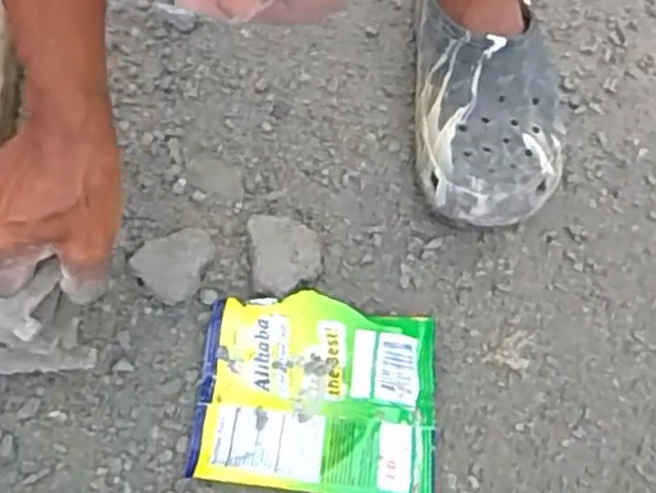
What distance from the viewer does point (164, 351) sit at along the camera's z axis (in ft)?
1.859

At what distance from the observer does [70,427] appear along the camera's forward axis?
1.786ft

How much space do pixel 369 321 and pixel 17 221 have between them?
253mm

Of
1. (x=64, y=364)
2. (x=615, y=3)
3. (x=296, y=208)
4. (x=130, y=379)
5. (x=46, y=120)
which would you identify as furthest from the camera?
(x=615, y=3)

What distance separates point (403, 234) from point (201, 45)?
24.1 cm

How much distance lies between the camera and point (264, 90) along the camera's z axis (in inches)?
25.90

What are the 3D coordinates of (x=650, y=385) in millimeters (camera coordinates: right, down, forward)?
(229, 98, 582)

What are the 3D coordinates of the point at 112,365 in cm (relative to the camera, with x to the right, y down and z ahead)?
(-15.3, 8.4, 55.9)

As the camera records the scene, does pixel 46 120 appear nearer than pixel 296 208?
Yes

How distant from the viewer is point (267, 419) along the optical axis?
54.7 centimetres

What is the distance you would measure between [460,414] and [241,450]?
0.154m

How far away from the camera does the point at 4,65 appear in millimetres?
607

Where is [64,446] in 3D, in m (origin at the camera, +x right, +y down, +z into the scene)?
(-0.180, 0.136, 0.540)

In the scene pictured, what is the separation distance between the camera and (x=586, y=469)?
559mm

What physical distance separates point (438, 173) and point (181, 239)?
0.196 m

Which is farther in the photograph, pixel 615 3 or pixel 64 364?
pixel 615 3

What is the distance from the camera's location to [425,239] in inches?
24.01

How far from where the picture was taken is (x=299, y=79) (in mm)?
662

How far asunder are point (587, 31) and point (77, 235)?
484 millimetres

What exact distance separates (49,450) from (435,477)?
0.263 meters

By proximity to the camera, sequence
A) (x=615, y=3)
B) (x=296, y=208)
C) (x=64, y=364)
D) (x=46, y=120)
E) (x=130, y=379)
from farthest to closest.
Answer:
(x=615, y=3) → (x=296, y=208) → (x=130, y=379) → (x=64, y=364) → (x=46, y=120)

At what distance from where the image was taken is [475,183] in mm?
577
